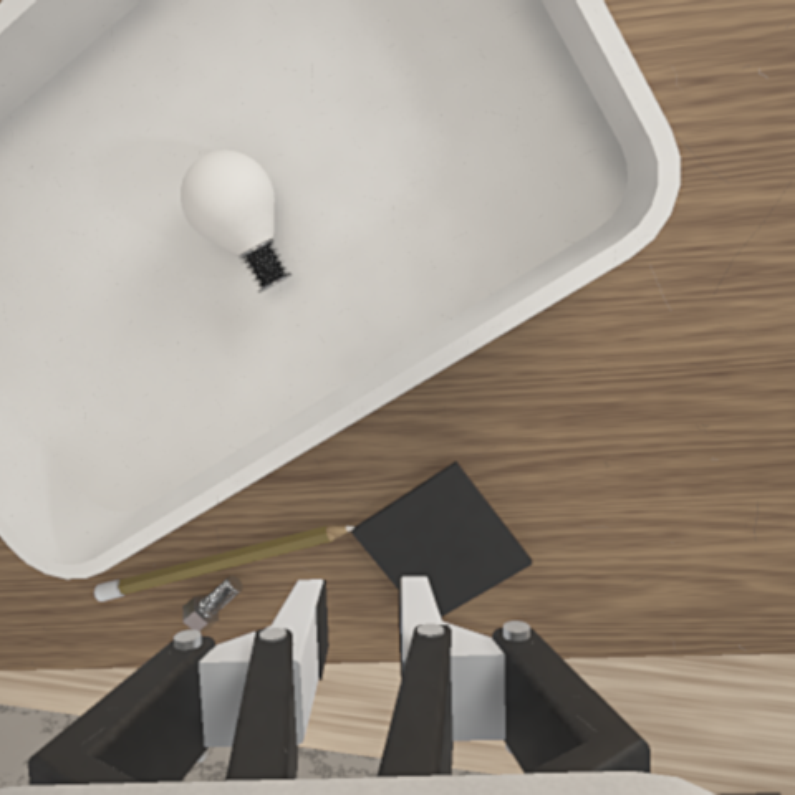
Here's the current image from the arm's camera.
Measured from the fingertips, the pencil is 8.4in away.
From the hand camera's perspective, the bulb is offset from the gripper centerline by 4.1in up.
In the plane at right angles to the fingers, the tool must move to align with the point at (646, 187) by 3.8in to the right and 4.4in up.
